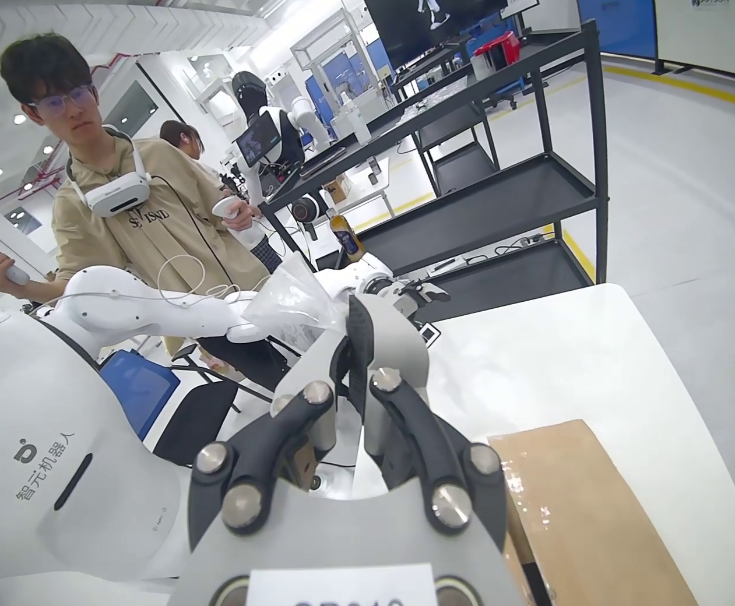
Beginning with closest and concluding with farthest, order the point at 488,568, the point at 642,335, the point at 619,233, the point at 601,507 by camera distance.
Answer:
1. the point at 488,568
2. the point at 601,507
3. the point at 642,335
4. the point at 619,233

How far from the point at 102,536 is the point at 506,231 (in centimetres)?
92.4

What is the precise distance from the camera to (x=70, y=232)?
26.73 inches

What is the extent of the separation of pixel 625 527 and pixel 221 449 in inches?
14.51

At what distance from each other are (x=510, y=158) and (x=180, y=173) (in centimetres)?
222.9

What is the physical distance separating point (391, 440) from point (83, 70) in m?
1.02

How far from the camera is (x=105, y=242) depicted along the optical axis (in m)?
0.72

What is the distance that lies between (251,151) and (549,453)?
1531 millimetres

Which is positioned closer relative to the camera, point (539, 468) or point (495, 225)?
point (539, 468)

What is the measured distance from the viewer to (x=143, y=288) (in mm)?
444

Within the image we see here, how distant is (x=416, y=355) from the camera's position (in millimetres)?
95

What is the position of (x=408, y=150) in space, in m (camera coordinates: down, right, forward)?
(-1.763, 0.468, 3.223)

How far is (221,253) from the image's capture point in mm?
853

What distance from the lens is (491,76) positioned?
47.7cm

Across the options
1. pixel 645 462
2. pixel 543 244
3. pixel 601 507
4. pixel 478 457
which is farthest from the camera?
pixel 543 244

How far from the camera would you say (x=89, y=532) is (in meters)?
0.32

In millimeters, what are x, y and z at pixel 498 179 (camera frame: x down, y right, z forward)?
(-373, 402, 851)

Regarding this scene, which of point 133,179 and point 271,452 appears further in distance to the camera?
point 133,179

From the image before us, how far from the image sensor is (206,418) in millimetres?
1160

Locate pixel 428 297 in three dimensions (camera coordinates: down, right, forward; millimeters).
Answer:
(-3, 91, 433)

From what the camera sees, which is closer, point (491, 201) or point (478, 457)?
point (478, 457)

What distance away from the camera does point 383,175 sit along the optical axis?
1739mm

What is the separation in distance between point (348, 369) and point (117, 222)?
37.08 inches
